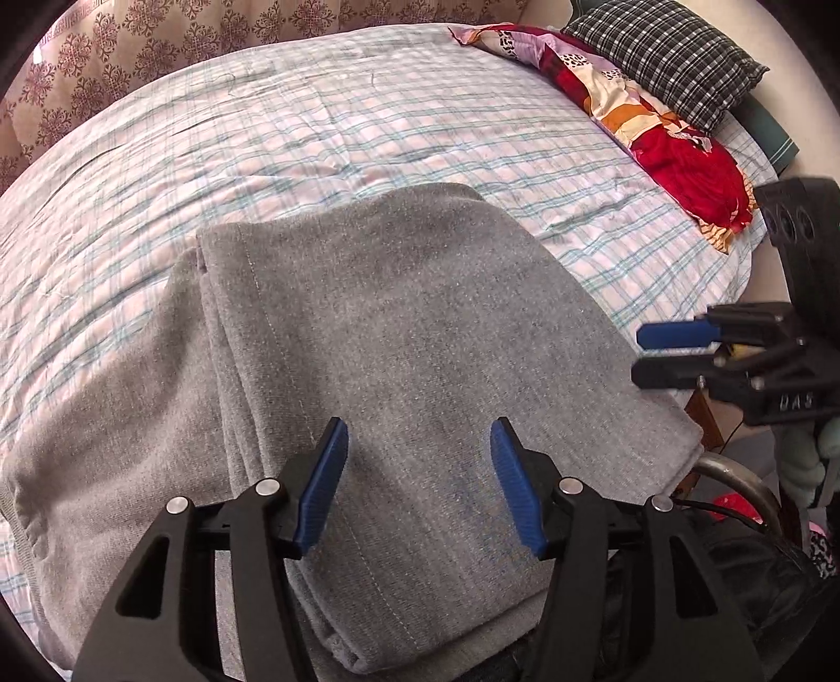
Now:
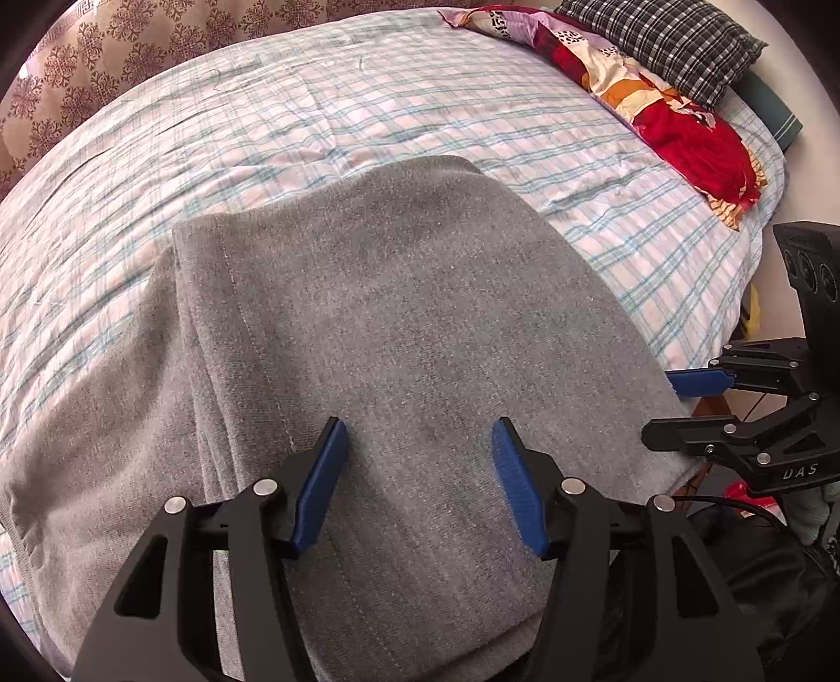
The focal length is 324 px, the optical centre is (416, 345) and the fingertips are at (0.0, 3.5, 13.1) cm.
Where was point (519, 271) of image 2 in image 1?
[517, 288]
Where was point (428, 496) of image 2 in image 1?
[439, 487]
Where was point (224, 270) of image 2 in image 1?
[250, 276]
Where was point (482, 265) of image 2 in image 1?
[483, 283]
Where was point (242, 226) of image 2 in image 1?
[264, 236]
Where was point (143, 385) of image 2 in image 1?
[162, 382]
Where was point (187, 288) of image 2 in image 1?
[214, 292]
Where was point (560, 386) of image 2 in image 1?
[555, 387]
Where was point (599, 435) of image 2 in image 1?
[592, 430]
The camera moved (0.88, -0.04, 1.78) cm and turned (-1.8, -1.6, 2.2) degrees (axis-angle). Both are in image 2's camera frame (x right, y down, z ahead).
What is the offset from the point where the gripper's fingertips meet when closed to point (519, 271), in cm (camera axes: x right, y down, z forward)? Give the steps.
In image 1: (517, 288)
Lens distortion: small
Without the rotation = (517, 288) rotated by (1.8, 1.6, -2.2) degrees = (525, 273)
Shift in x = 525 − 519 = 6 px, too small to triangulate
Depth by eye ≈ 15.5 cm
Right of the camera ≈ 5.2 cm
Down from the camera ≈ -3.7 cm
From the fingertips = (right, down, depth) − fingertips = (5.2, -3.7, 15.5) − (0.0, 3.5, 13.1) = (5.2, -7.2, 2.4) cm
Is that point where the fingertips would close? no
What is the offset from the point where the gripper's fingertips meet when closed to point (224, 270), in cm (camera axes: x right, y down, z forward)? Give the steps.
In image 1: (250, 276)
Lens distortion: too large to triangulate
Depth by eye ≈ 13.1 cm
Right of the camera ≈ -9.0 cm
Down from the camera ≈ -3.5 cm
From the fingertips = (right, down, depth) − fingertips = (-9.0, -3.5, 13.1) − (0.0, 3.5, 13.1) = (-9.0, -7.0, 0.0) cm
Is that point where the fingertips would close? no
